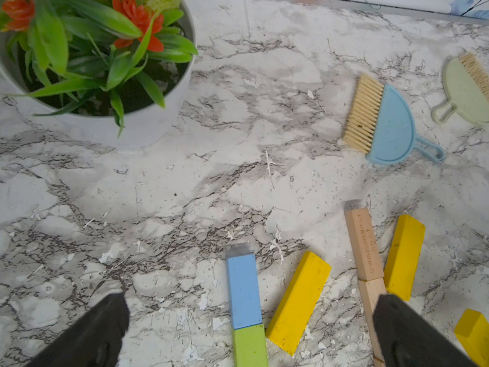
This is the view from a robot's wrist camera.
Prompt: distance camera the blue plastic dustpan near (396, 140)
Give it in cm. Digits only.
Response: 36.7

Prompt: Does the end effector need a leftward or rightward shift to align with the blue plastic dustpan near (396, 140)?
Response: right

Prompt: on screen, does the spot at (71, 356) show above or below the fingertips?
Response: below

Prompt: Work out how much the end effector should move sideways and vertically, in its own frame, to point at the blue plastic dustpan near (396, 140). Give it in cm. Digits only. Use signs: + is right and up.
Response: 20.8, -5.8

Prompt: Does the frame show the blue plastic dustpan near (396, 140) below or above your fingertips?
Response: above

